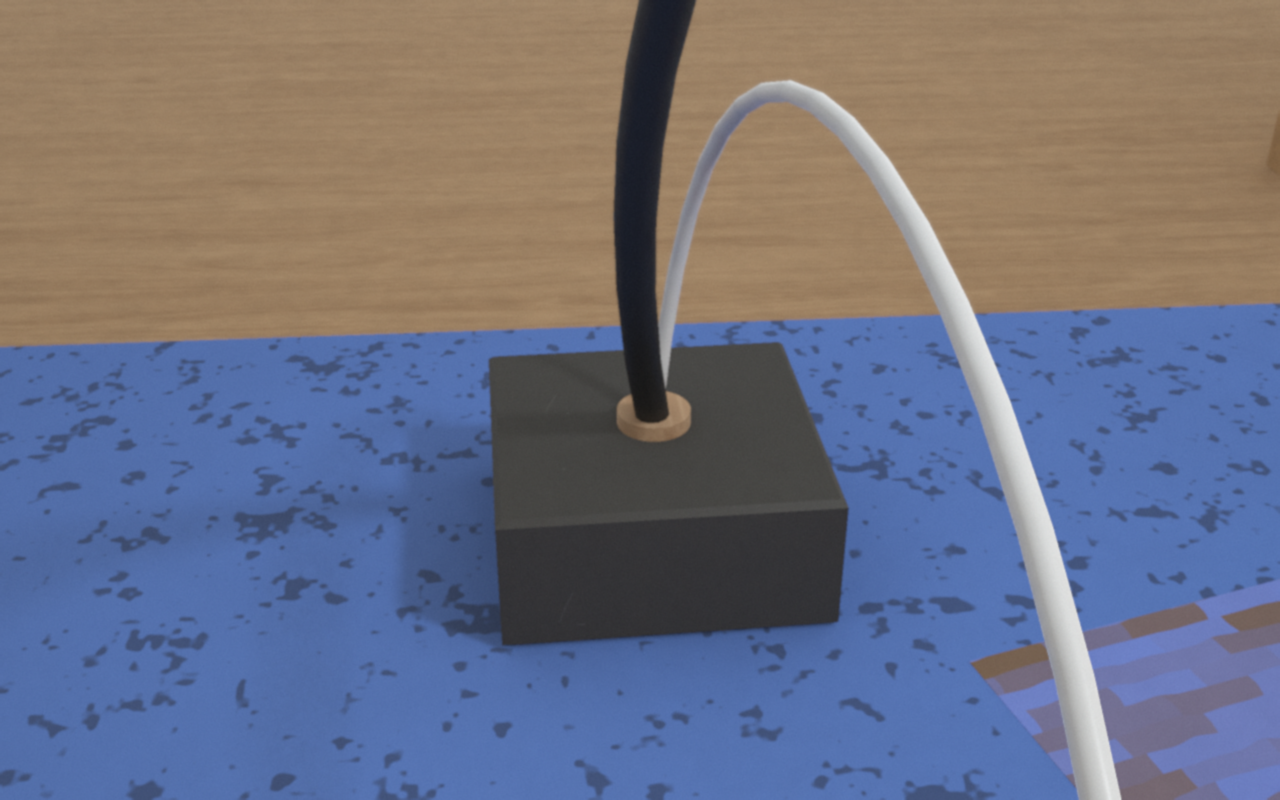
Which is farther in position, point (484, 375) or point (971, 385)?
point (484, 375)

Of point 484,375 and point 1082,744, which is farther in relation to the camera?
point 484,375

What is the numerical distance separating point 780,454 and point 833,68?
11.476ft

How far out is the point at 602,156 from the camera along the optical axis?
10.702 ft

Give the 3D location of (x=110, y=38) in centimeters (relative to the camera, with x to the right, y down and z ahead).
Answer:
(-147.1, -100.4, 402.7)

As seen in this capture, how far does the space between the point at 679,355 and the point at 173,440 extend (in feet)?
0.65

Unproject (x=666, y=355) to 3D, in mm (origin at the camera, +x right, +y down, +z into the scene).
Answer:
(8, -14, 463)

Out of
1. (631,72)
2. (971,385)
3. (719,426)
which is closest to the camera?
(971,385)

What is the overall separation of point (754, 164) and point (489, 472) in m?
2.76

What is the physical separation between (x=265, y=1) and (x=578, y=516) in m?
4.26

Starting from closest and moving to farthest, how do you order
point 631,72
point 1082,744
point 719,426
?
point 1082,744 < point 631,72 < point 719,426

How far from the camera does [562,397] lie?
485 mm

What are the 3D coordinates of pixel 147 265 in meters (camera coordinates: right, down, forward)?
(-0.941, -0.257, 2.770)

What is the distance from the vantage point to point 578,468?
44.8cm

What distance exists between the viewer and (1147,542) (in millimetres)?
495

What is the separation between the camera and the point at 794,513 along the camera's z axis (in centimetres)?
43.2

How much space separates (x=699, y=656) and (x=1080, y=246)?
2578mm

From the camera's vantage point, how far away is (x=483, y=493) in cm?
52.0

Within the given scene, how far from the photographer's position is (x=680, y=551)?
17.12 inches

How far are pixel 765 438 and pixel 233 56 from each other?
372.6cm

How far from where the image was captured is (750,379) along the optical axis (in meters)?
0.50

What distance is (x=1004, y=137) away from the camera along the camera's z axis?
3.37m

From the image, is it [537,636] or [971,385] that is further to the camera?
[537,636]
